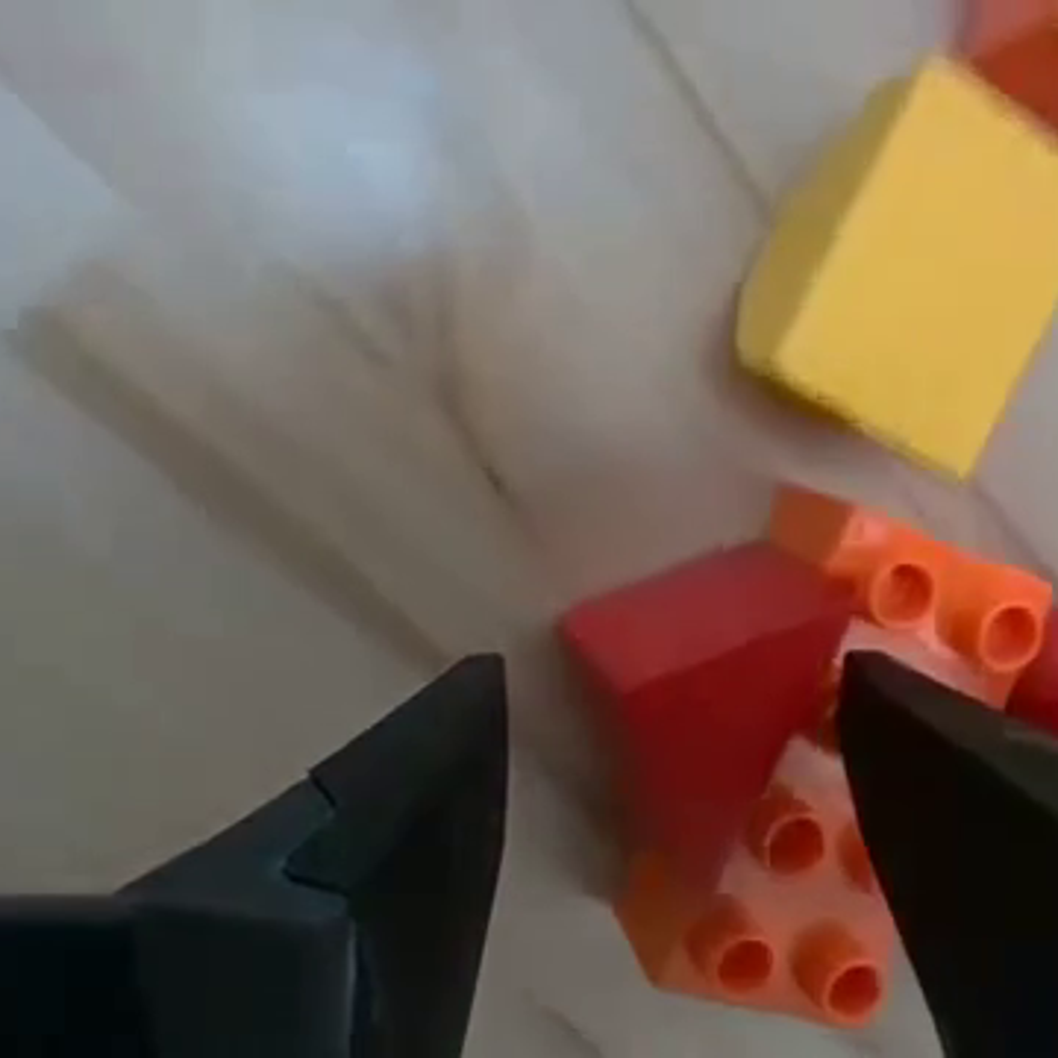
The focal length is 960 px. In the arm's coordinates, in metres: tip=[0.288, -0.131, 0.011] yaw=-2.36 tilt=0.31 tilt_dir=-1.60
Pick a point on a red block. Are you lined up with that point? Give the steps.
Red block: at (706, 692)
Where the gripper would land: (695, 696)
Error right in the image ≈ 0.000 m
Error up in the image ≈ 0.003 m
Image right, in the arm's axes = (cos(yaw), sin(yaw)) = (cos(-2.36), sin(-2.36)) = (-0.710, -0.704)
Image up, in the arm's axes = (-sin(yaw), cos(yaw)) = (0.704, -0.710)
Move = error right × image right + error up × image up = 0.000 × (-0.710, -0.704) + 0.003 × (0.704, -0.710) = (0.002, -0.002) m
Goal = tip + move = (0.288, -0.131) + (0.002, -0.002) = (0.290, -0.133) m
Distance to move = √(0.002² + (-0.002)²) = 0.003 m
Lined up (within 0.02 m)? 0.003 < 0.02, so yes
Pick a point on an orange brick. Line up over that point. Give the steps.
Orange brick: at (818, 868)
Where the gripper would land: (695, 696)
Error right in the image ≈ 0.014 m
Error up in the image ≈ -0.020 m
Image right, in the arm's axes = (cos(yaw), sin(yaw)) = (cos(-2.36), sin(-2.36)) = (-0.710, -0.704)
Image up, in the arm's axes = (-sin(yaw), cos(yaw)) = (0.704, -0.710)
Move = error right × image right + error up × image up = 0.014 × (-0.710, -0.704) + (-0.020) × (0.704, -0.710) = (-0.024, 0.004) m
Goal = tip + move = (0.288, -0.131) + (-0.024, 0.004) = (0.264, -0.127) m
Distance to move = √((-0.024)² + 0.004²) = 0.024 m
Lined up to begin with (within 0.02 m)? 0.024 ≥ 0.02, so no
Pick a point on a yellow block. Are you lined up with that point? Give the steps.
Yellow block: at (924, 265)
Where the gripper would land: (695, 696)
Error right in the image ≈ 0.026 m
Error up in the image ≈ 0.049 m
Image right, in the arm's axes = (cos(yaw), sin(yaw)) = (cos(-2.36), sin(-2.36)) = (-0.710, -0.704)
Image up, in the arm's axes = (-sin(yaw), cos(yaw)) = (0.704, -0.710)
Move = error right × image right + error up × image up = 0.026 × (-0.710, -0.704) + 0.049 × (0.704, -0.710) = (0.016, -0.053) m
Goal = tip + move = (0.288, -0.131) + (0.016, -0.053) = (0.304, -0.184) m
Distance to move = √(0.016² + (-0.053)²) = 0.055 m
Lined up (within 0.02 m)? 0.055 ≥ 0.02, so no
